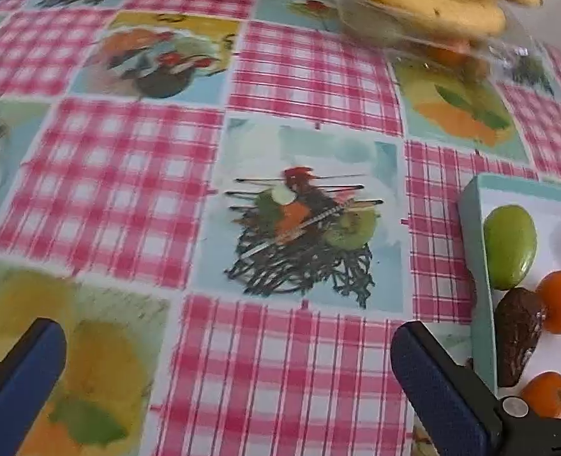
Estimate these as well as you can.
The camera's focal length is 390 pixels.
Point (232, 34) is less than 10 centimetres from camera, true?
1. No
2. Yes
1.
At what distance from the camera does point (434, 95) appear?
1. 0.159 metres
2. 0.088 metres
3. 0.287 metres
3.
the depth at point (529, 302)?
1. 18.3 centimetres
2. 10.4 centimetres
1.
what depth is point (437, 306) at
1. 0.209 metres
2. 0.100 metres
1.
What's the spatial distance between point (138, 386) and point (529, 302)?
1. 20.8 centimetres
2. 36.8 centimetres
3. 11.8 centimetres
1.
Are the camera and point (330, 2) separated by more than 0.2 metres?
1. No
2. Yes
2.
